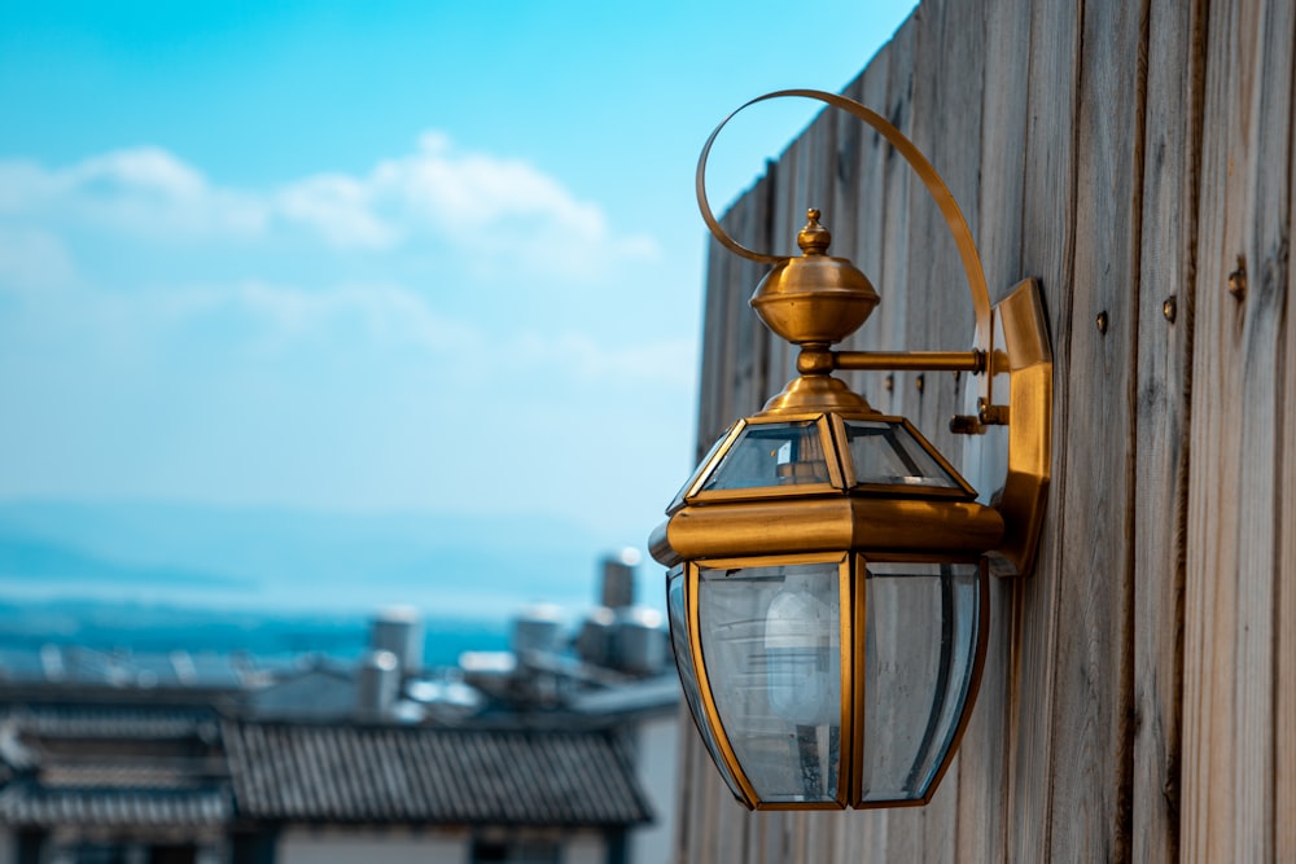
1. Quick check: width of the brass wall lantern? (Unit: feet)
around 0.6ft
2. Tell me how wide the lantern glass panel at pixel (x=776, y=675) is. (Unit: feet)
around 0.2ft
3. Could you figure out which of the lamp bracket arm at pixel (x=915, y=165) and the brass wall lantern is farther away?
the lamp bracket arm
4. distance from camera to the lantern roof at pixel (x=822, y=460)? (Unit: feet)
around 4.2ft
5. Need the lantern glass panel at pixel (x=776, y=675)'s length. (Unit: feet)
around 0.4ft
